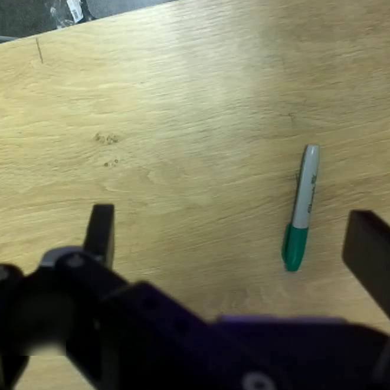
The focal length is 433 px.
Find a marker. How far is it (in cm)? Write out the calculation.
Position in the image: (302, 204)
Endpoints: (289, 272), (314, 145)
Size in the image = √((314 - 289)² + (272 - 145)²) = 129 px
True size ≈ 13.7 cm
Depth = focal length · true size / size in the image = 433 · 13.7 / 129 = 46.0 cm
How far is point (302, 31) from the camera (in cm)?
40.9
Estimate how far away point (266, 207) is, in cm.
45.4
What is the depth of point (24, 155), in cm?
45.7
